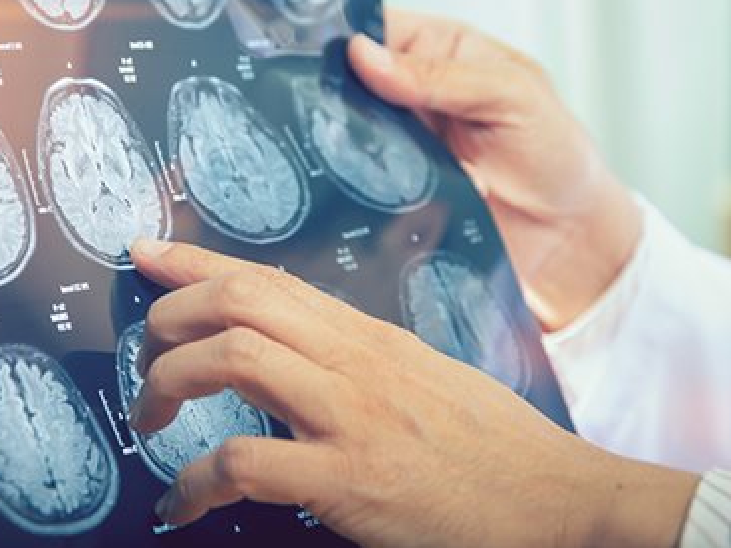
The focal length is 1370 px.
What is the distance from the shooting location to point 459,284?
106cm

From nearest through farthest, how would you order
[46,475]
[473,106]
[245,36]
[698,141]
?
[46,475]
[245,36]
[473,106]
[698,141]

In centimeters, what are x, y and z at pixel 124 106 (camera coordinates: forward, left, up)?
(87, 15, 11)

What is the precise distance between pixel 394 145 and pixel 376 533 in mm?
402

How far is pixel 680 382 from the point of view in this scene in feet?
4.34

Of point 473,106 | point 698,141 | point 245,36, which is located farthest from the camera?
point 698,141

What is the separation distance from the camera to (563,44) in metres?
2.38

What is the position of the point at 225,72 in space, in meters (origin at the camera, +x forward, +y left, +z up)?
(0.95, 0.10, 0.14)

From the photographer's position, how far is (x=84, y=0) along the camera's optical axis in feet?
2.84

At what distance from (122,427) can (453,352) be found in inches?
12.0

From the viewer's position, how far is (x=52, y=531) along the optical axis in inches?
28.9

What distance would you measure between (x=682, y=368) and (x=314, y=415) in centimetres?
65

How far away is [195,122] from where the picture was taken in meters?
0.92

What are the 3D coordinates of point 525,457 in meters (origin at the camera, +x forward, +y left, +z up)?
(0.81, -0.09, -0.11)

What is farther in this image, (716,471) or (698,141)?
(698,141)

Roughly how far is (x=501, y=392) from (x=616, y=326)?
52cm

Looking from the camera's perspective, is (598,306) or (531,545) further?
(598,306)

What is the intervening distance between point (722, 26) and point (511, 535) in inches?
84.8

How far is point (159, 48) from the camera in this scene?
2.97 ft

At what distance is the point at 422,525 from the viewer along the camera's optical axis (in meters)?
0.77

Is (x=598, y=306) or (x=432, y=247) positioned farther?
(x=598, y=306)

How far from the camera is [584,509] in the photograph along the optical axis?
0.80 meters

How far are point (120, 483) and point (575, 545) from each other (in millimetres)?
259
